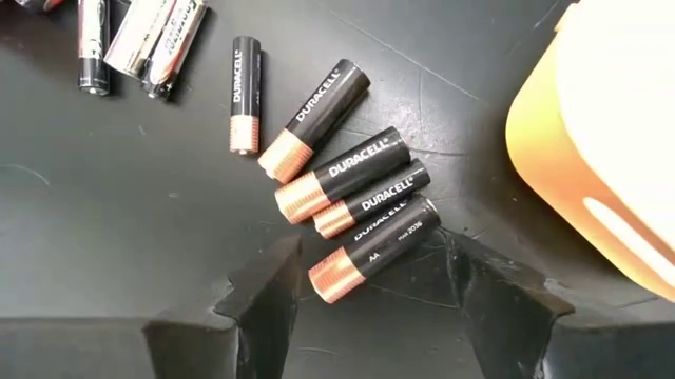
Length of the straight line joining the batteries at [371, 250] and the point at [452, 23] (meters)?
0.096 m

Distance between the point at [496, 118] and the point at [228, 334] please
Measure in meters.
0.123 m

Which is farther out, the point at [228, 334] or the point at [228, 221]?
the point at [228, 221]

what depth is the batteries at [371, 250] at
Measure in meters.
0.122 m

